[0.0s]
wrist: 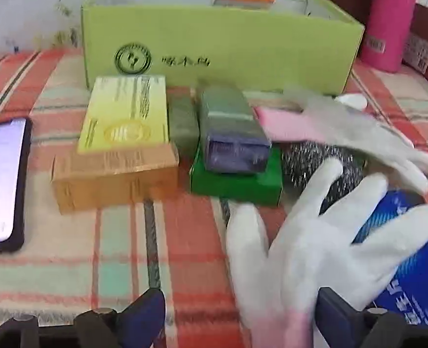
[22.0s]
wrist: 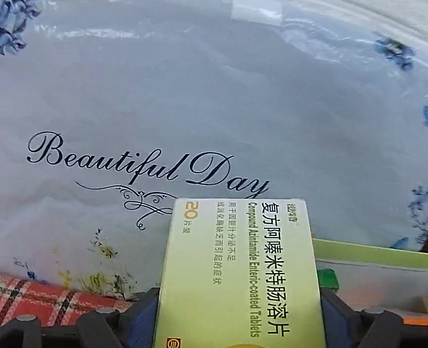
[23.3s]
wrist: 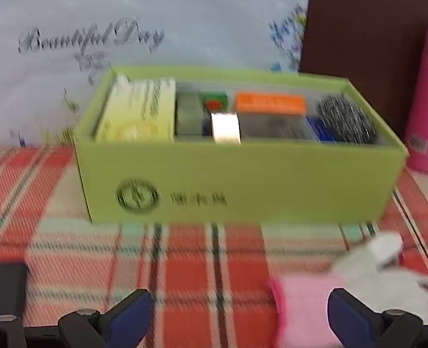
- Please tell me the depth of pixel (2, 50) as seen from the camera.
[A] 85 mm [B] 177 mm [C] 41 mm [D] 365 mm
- [D] 365 mm
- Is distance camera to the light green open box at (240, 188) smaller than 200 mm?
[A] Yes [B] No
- [B] No
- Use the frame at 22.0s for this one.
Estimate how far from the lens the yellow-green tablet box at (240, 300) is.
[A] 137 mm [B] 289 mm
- [A] 137 mm
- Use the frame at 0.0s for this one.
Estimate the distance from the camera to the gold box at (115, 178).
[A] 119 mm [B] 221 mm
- [B] 221 mm
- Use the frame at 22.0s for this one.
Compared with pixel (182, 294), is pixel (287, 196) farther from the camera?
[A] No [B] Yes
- [B] Yes
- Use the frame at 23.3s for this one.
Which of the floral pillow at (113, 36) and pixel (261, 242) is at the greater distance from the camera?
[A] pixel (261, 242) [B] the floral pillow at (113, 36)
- [B] the floral pillow at (113, 36)
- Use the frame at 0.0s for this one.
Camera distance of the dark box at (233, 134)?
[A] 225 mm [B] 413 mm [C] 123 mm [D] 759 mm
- [A] 225 mm
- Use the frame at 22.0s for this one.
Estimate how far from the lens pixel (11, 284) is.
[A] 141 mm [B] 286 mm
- [B] 286 mm
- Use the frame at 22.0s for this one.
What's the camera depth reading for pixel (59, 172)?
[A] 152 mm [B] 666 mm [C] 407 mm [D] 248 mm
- [D] 248 mm
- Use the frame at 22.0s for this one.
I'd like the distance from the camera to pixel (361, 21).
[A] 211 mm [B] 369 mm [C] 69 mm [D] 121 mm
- [A] 211 mm
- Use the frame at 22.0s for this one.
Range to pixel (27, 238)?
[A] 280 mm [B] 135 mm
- [A] 280 mm
